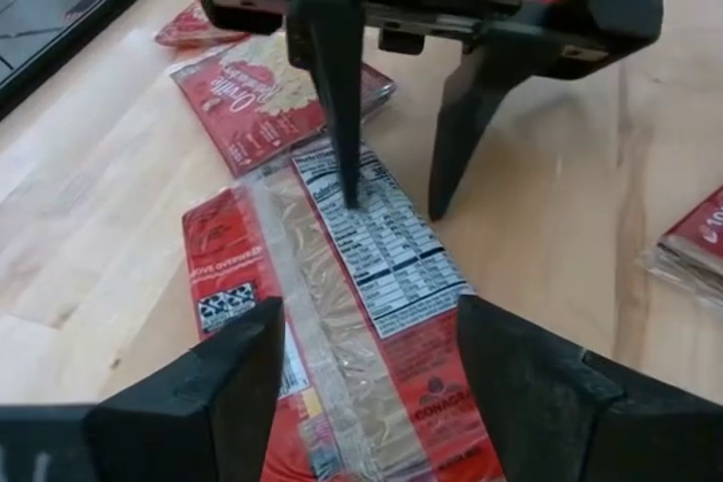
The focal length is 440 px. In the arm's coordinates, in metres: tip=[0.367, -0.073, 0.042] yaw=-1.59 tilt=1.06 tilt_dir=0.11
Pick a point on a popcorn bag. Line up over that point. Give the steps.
Popcorn bag: pixel (378, 422)
Spot straight below the gripper: (393, 383)
Offset right in the picture ≈ -0.006 m
Offset up in the picture ≈ -0.011 m
Picture right, in the arm's axes = (cos(yaw), sin(yaw)) = (cos(-1.59), sin(-1.59)) = (-0.019, -1.000)
Picture up, in the arm's axes = (-sin(yaw), cos(yaw)) = (1.000, -0.019)
Move = offset right × picture right + offset up × picture up = -0.006 × (-0.019, -1.000) + (-0.011) × (1.000, -0.019) = (-0.011, 0.006) m
Goal = tip + move = (0.367, -0.073) + (-0.011, 0.006) = (0.356, -0.067) m
Distance to move = √((-0.011)² + 0.006²) = 0.013 m
Lined up to begin with (within 0.02 m)? 0.013 < 0.02, so yes
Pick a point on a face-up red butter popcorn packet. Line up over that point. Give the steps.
Face-up red butter popcorn packet: pixel (188, 32)
Spot straight below the gripper: (393, 383)
Offset right in the picture ≈ -0.145 m
Offset up in the picture ≈ 0.316 m
Picture right, in the arm's axes = (cos(yaw), sin(yaw)) = (cos(-1.59), sin(-1.59)) = (-0.019, -1.000)
Picture up, in the arm's axes = (-sin(yaw), cos(yaw)) = (1.000, -0.019)
Move = offset right × picture right + offset up × picture up = -0.145 × (-0.019, -1.000) + 0.316 × (1.000, -0.019) = (0.319, 0.139) m
Goal = tip + move = (0.367, -0.073) + (0.319, 0.139) = (0.686, 0.066) m
Distance to move = √(0.319² + 0.139²) = 0.348 m
Lined up to begin with (within 0.02 m)? 0.348 ≥ 0.02, so no
